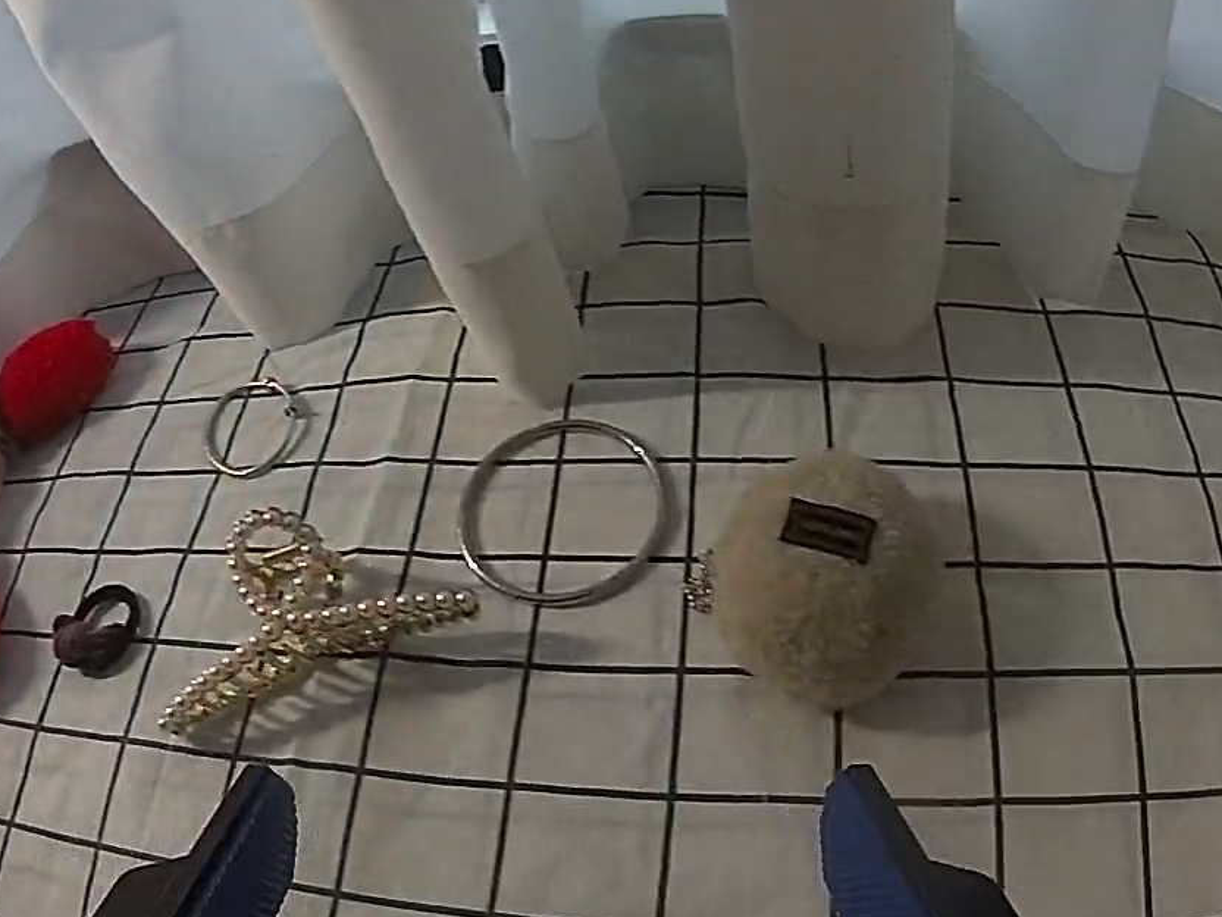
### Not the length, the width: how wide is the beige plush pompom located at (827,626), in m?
0.061 metres

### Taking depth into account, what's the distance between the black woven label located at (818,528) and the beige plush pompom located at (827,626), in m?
0.028 metres

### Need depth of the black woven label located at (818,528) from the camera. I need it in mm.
240 millimetres

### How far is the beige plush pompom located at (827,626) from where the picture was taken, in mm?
229 millimetres

